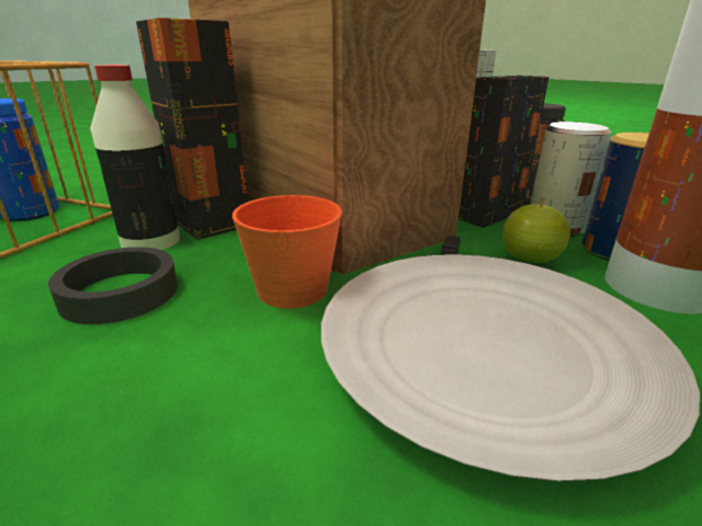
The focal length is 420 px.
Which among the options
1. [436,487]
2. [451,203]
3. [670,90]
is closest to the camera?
[436,487]

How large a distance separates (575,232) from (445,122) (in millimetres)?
212

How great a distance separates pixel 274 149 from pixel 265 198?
9.8 centimetres

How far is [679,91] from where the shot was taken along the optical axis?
1.030 ft

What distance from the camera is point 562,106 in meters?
0.561

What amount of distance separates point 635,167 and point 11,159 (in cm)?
67.5

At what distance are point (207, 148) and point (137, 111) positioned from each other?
0.242ft

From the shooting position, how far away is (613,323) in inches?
12.47

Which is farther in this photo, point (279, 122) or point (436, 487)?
point (279, 122)

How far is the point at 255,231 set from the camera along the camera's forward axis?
31.7cm

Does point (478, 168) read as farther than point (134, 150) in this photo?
Yes

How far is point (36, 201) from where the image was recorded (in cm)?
53.0

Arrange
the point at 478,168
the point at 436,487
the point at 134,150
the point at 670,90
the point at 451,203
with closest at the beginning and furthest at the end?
the point at 436,487 → the point at 670,90 → the point at 134,150 → the point at 451,203 → the point at 478,168

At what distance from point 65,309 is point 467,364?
309mm

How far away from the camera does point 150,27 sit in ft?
1.343

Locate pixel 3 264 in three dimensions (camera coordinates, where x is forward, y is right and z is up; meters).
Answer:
(0.426, -0.349, -0.002)

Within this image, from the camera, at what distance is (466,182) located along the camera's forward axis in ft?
1.720

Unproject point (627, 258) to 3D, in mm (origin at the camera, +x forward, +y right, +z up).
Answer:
(372, 243, 4)

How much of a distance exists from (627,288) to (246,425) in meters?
0.340

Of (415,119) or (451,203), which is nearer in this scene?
(415,119)

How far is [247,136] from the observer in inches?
19.97

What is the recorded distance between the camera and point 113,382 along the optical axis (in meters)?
0.276

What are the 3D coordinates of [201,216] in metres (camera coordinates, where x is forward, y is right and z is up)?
(0.477, -0.169, 0.052)
